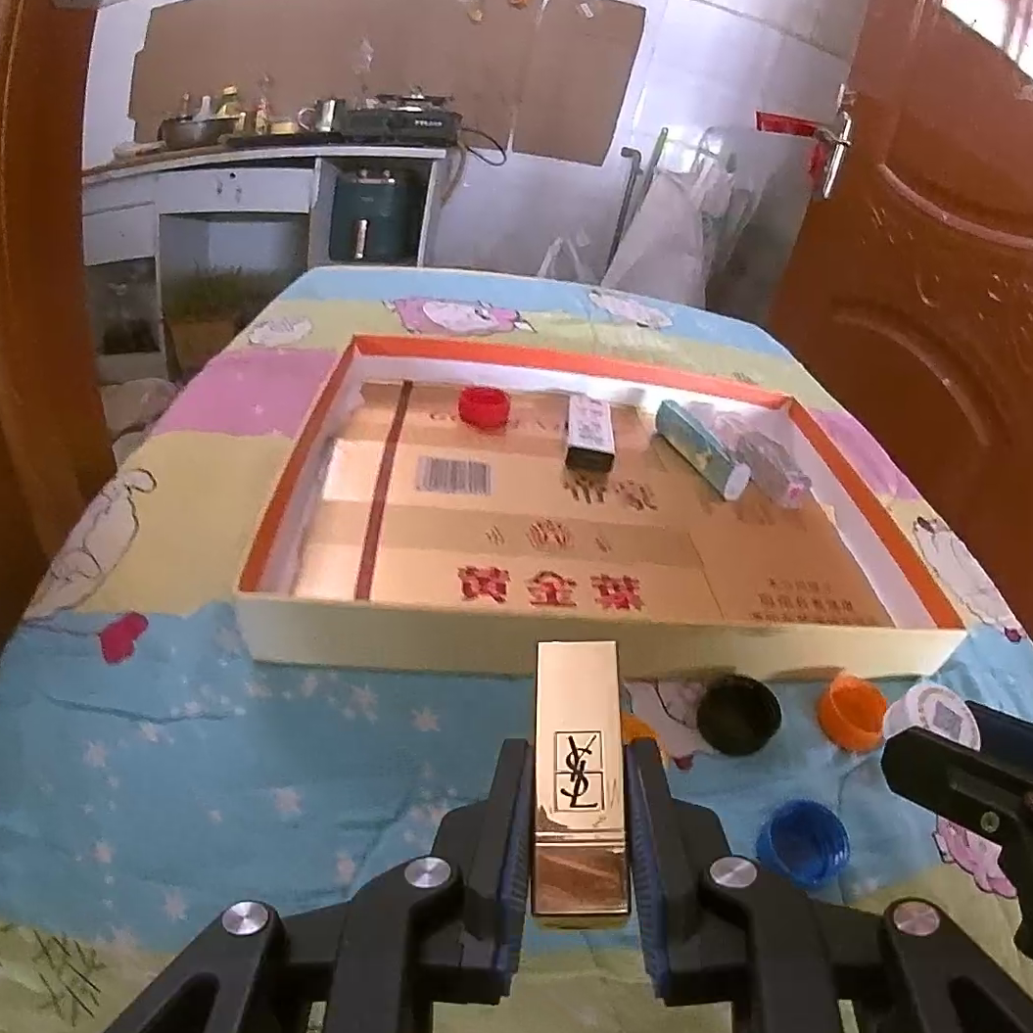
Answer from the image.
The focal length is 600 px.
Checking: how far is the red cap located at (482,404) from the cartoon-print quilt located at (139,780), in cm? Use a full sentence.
Taking depth into account, the red cap located at (482,404) and the cartoon-print quilt located at (139,780) are 27.3 centimeters apart.
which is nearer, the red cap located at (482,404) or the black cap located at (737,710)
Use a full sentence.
Measured from the camera, the closer of the red cap located at (482,404) and the black cap located at (737,710) is the black cap.
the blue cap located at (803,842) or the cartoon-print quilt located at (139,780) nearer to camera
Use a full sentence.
Between the blue cap located at (803,842) and the cartoon-print quilt located at (139,780), the one closer to the camera is the cartoon-print quilt.
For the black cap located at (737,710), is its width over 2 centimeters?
Yes
